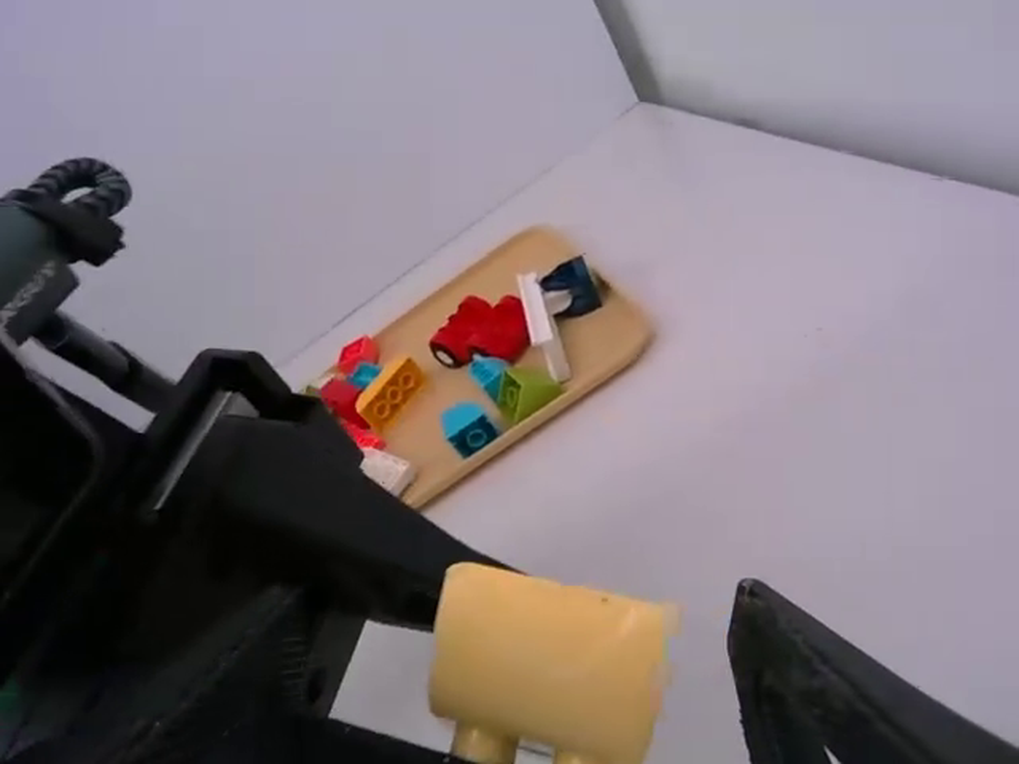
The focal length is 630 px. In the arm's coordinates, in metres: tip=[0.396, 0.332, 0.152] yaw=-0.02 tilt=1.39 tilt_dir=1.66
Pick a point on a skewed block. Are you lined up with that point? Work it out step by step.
Skewed block: pixel (553, 664)
Going straight down, the gripper lands at: (516, 618)
Error right in the image ≈ 0.007 m
Error up in the image ≈ -0.011 m
Image right, in the arm's axes = (cos(yaw), sin(yaw)) = (cos(-0.02), sin(-0.02)) = (1.000, -0.020)
Image up, in the arm's axes = (-sin(yaw), cos(yaw)) = (0.020, 1.000)
Move = error right × image right + error up × image up = 0.007 × (1.000, -0.020) + (-0.011) × (0.020, 1.000) = (0.007, -0.011) m
Goal = tip + move = (0.396, 0.332) + (0.007, -0.011) = (0.403, 0.321) m
Distance to move = √(0.007² + (-0.011)²) = 0.013 m
Lined up (within 0.02 m)? 0.013 < 0.02, so yes
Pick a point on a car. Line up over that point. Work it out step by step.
Car: pixel (489, 330)
Going straight down, the gripper lands at: (516, 618)
Error right in the image ≈ -0.104 m
Error up in the image ≈ 0.356 m
Image right, in the arm's axes = (cos(yaw), sin(yaw)) = (cos(-0.02), sin(-0.02)) = (1.000, -0.020)
Image up, in the arm's axes = (-sin(yaw), cos(yaw)) = (0.020, 1.000)
Move = error right × image right + error up × image up = -0.104 × (1.000, -0.020) + 0.356 × (0.020, 1.000) = (-0.097, 0.358) m
Goal = tip + move = (0.396, 0.332) + (-0.097, 0.358) = (0.299, 0.690) m
Distance to move = √((-0.097)² + 0.358²) = 0.371 m
Already lined up (within 0.02 m)? 0.371 ≥ 0.02, so no
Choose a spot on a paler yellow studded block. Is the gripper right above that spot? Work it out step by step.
Paler yellow studded block: pixel (402, 378)
Going straight down, the gripper lands at: (516, 618)
Error right in the image ≈ -0.193 m
Error up in the image ≈ 0.361 m
Image right, in the arm's axes = (cos(yaw), sin(yaw)) = (cos(-0.02), sin(-0.02)) = (1.000, -0.020)
Image up, in the arm's axes = (-sin(yaw), cos(yaw)) = (0.020, 1.000)
Move = error right × image right + error up × image up = -0.193 × (1.000, -0.020) + 0.361 × (0.020, 1.000) = (-0.186, 0.365) m
Goal = tip + move = (0.396, 0.332) + (-0.186, 0.365) = (0.210, 0.697) m
Distance to move = √((-0.186)² + 0.365²) = 0.410 m
Lined up (within 0.02 m)? 0.410 ≥ 0.02, so no
